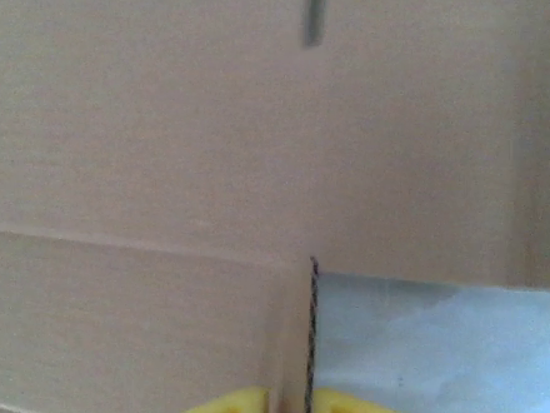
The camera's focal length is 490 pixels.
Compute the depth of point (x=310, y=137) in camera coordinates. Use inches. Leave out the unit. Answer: 5
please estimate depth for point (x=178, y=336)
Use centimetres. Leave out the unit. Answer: 14
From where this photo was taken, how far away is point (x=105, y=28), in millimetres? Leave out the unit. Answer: 159
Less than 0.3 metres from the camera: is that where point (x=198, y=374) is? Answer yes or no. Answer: Yes
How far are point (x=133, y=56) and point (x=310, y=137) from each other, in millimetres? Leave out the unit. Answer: 63
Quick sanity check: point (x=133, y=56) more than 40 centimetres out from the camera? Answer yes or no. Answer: No
